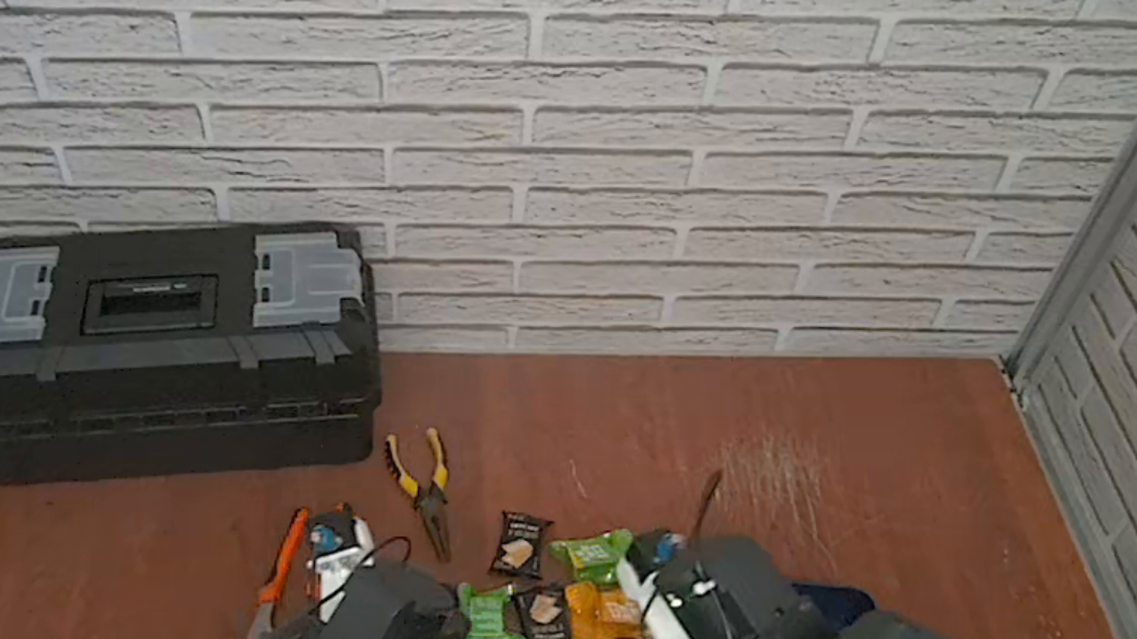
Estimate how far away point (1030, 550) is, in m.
1.08
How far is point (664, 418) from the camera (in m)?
1.18
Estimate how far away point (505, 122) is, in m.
1.05
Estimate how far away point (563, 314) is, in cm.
122.8
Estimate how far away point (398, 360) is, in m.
1.25
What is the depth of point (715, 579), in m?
0.62
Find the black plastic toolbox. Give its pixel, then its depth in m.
(125, 351), 0.994 m
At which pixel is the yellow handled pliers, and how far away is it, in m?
(442, 469), 1.116 m
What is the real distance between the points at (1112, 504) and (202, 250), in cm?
95.7
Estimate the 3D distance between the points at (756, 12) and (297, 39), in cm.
40.6
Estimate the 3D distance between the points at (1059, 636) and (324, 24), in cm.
87.3
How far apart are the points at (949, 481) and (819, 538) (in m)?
0.17
